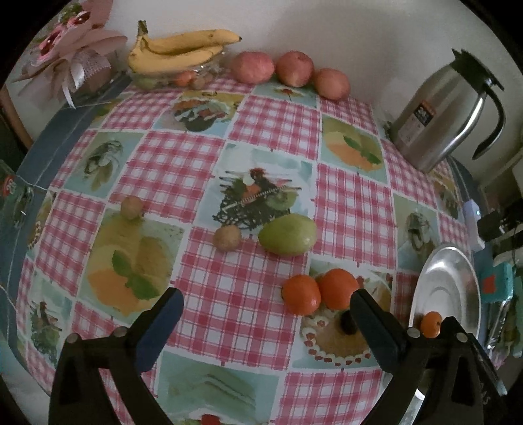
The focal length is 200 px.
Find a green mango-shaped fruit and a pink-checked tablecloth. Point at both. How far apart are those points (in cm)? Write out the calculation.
Green mango-shaped fruit: pixel (288, 234), depth ≈ 16.9 cm
Pink-checked tablecloth: pixel (271, 121), depth ≈ 25.8 cm
Gap in the image plane ≈ 16.0 cm
Depth gap = 25.8 - 16.9 = 8.9 cm
Distance = √(gap in the image plane² + depth gap²) = √(16.0² + 8.9²) = 18.3 cm
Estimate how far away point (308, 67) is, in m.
0.270
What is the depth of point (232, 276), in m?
0.181
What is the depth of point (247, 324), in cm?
16.7
